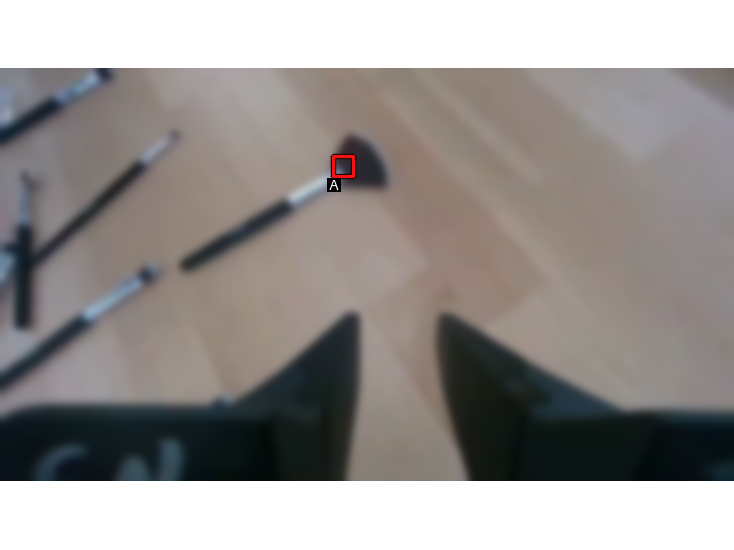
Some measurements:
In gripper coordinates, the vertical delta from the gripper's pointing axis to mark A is 37 mm up.
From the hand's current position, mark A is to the left.
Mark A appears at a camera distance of 257 mm.
